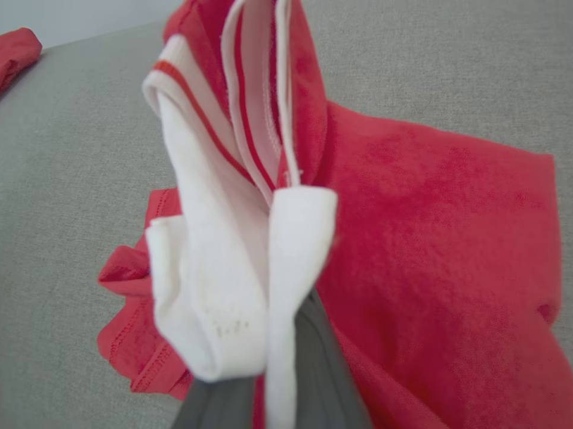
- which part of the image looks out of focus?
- the near end, bottom centre
- Depth of the red cloth at (436, 251) from the viewer (millimetres)? No need to be exact.
- around 148 mm
- closer one? the spot at (155, 139) / the spot at (349, 177)
- the spot at (349, 177)
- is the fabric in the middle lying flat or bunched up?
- It's bunched up, with part of it raised toward the camera.
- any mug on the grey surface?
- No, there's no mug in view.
